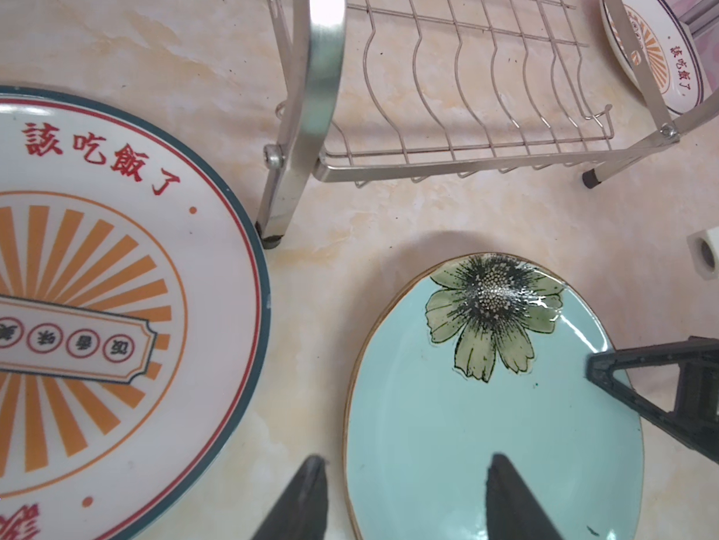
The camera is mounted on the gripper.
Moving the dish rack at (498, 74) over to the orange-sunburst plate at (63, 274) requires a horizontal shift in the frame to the left.
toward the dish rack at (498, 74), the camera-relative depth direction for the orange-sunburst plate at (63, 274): farther
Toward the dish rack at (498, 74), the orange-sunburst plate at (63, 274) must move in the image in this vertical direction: up.
